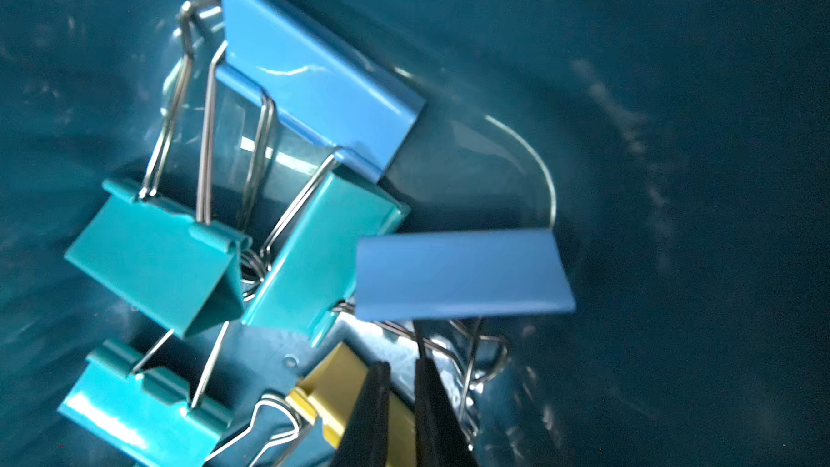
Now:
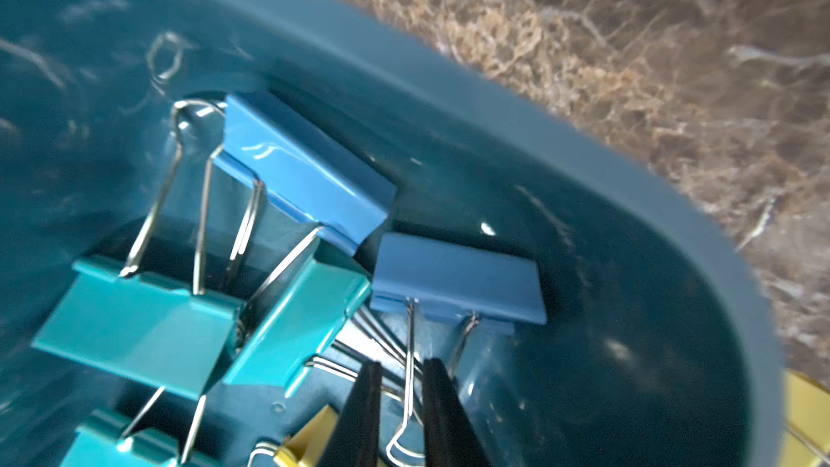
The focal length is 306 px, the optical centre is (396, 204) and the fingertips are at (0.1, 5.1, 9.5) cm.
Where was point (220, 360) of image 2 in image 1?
[217, 297]
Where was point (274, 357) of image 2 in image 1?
[294, 299]
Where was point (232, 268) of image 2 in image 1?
[247, 198]
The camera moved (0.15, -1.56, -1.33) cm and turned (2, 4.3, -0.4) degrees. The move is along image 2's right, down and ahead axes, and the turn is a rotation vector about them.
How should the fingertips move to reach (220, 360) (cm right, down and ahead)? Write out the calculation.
Match in image 1: (217, 297)
Lens distortion: small, but non-square pixels can throw off triangulation
Estimated depth ≈ 10.2 cm
Right of the camera ≈ -5.9 cm
Down from the camera ≈ 4.9 cm
Offset = (right, down, depth) - fingertips = (-5.9, 4.9, 10.2) - (0.1, 5.1, 9.5) = (-6.0, -0.2, 0.7) cm
Is that point where the fingertips would close? no
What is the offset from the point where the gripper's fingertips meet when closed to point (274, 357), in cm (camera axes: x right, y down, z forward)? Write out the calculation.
Match in image 1: (294, 299)
Lens distortion: small, but non-square pixels can throw off triangulation
Estimated depth ≈ 9.9 cm
Right of the camera ≈ -4.0 cm
Down from the camera ≈ 4.6 cm
Offset = (right, down, depth) - fingertips = (-4.0, 4.6, 9.9) - (0.1, 5.1, 9.5) = (-4.1, -0.5, 0.4) cm
Is that point where the fingertips would close? maybe
